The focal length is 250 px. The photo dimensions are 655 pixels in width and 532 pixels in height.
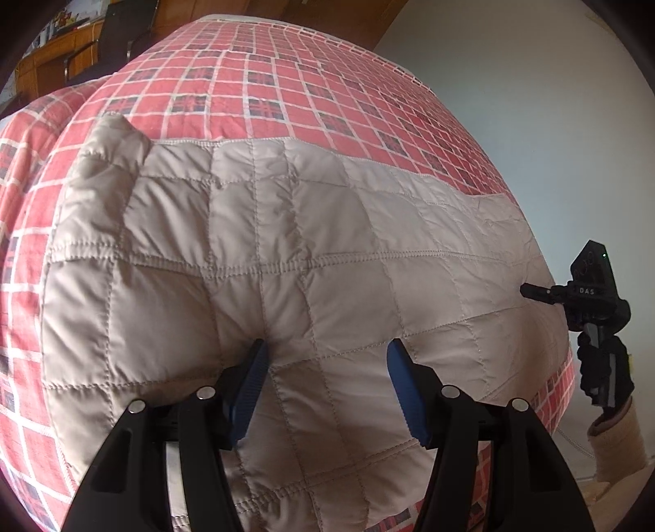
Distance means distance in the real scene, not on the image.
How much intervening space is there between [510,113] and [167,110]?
1459mm

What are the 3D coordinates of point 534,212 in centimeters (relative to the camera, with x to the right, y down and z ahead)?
(96.4, -30.3, 83.6)

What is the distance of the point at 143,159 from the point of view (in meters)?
0.133

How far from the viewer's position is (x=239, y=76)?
29.1 cm

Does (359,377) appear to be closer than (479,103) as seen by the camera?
Yes

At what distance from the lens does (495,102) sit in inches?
34.90

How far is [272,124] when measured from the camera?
0.259m

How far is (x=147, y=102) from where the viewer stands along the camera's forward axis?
7.91 inches

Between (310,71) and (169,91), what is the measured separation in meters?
0.302

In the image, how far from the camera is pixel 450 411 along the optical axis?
69 mm

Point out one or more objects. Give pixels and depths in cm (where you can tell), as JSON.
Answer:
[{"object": "red plaid bed", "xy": [310, 98], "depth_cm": 32.8}, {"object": "dark chair", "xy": [122, 24]}, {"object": "pale wall", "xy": [532, 82]}, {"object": "beige quilted jacket", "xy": [286, 262]}]

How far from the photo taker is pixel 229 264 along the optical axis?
14.0 cm

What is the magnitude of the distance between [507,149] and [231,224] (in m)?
1.388

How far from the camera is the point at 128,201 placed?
0.114 meters

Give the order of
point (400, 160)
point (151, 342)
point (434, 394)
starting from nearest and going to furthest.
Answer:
point (434, 394) → point (151, 342) → point (400, 160)

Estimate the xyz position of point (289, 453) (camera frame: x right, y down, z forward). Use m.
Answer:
(-0.021, 0.098, 0.114)

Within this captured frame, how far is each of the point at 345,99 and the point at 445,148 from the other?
25.6cm

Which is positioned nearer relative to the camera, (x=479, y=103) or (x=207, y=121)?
(x=207, y=121)
